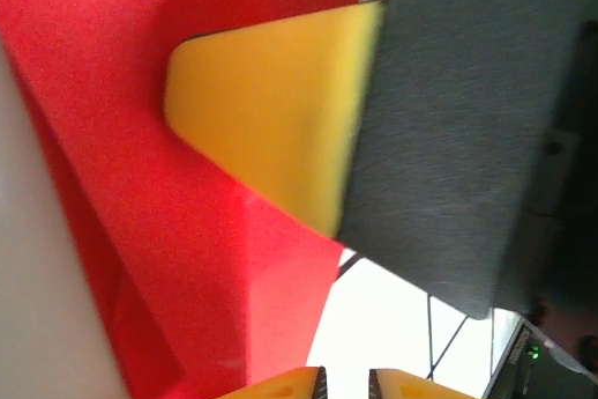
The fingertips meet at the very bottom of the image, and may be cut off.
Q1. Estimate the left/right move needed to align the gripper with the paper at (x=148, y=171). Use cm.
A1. 3.8 cm to the left.

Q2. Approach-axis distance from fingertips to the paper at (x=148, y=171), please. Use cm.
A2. 1.2 cm.

